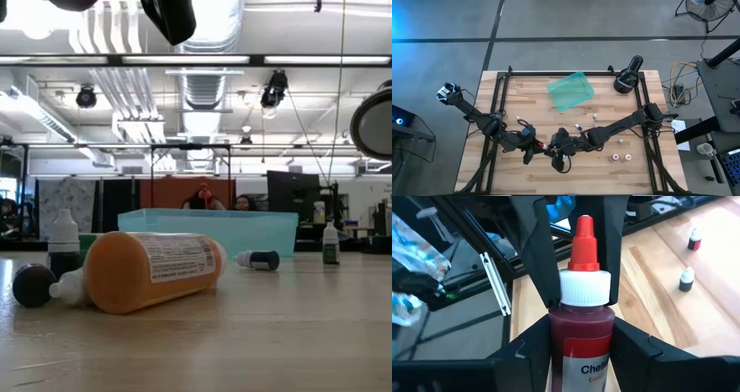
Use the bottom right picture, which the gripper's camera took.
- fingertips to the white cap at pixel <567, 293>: left by 1.0 centimeters, up by 2.7 centimeters and back by 1.8 centimeters
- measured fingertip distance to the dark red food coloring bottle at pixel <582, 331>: 2.9 centimeters
